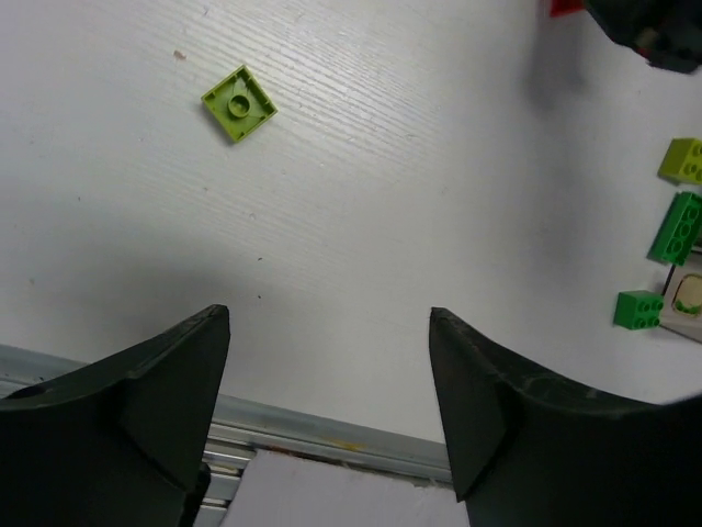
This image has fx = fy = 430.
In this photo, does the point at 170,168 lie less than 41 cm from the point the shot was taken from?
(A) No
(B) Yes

B

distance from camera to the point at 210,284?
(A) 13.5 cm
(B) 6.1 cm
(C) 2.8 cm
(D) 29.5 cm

D

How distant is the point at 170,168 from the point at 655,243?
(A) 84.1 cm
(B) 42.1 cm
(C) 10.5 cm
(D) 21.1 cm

B

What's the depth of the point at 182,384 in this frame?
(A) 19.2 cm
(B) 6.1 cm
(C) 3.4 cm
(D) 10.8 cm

D

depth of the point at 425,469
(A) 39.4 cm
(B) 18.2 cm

A

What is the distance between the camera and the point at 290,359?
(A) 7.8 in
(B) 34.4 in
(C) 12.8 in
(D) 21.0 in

C

